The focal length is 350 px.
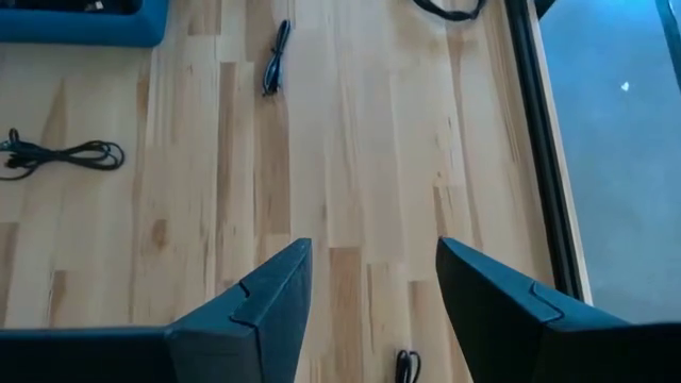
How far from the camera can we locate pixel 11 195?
0.403 m

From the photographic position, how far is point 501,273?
7.8 cm

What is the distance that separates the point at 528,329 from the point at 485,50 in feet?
1.687

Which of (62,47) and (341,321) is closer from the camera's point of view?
(341,321)

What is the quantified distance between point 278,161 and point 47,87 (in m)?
0.310

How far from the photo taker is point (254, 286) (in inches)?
2.81

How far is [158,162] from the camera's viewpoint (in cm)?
42.4

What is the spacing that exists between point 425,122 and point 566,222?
0.218m

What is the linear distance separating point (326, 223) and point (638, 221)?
1544 mm

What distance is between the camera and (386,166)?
44.4 centimetres

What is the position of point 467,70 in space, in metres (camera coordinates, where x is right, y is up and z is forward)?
(0.169, 0.171, 0.481)

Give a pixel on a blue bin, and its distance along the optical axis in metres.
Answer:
(73, 21), 0.393 metres

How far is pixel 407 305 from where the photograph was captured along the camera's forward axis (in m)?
0.408

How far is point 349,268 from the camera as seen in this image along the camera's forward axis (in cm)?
41.3

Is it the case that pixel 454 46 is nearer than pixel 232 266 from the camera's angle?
No

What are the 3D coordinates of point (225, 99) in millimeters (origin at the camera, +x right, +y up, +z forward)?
(-159, 122, 448)

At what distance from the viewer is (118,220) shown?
0.405 meters
